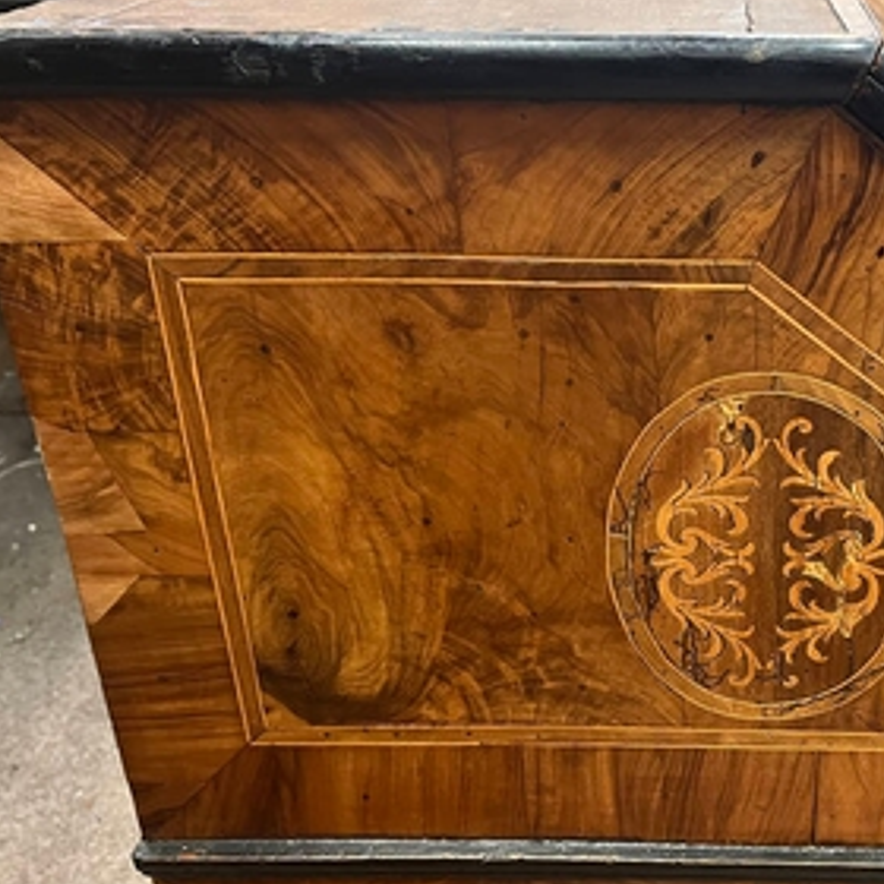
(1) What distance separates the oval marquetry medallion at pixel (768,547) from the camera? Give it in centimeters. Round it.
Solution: About 69 centimeters
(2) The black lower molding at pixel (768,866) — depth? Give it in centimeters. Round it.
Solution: About 74 centimeters
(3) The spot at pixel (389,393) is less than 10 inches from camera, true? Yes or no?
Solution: No
